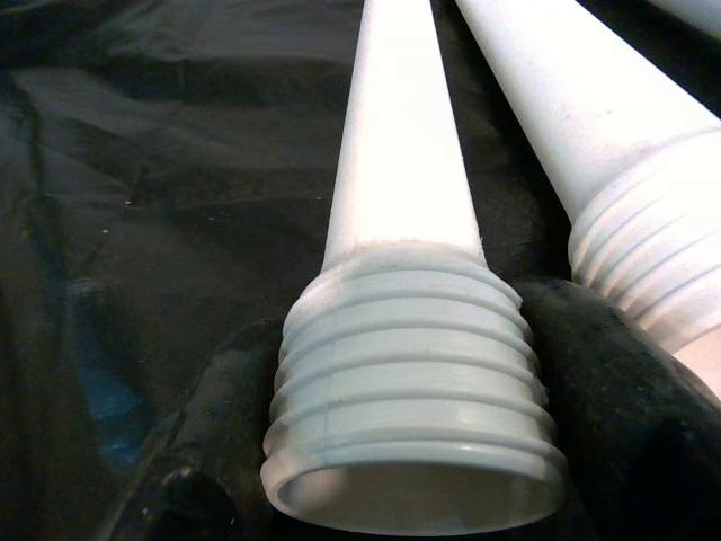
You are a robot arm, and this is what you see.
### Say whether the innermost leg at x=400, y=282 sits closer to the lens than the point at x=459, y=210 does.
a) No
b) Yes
b

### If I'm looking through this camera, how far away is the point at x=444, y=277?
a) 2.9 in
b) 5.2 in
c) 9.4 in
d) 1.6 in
a

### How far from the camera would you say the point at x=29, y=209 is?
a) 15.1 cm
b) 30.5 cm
a

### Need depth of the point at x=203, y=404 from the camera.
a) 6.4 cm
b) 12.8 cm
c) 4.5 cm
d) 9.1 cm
a

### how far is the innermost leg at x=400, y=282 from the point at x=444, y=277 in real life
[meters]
0.007 m.

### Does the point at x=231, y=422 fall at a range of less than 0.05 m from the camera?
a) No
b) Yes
a

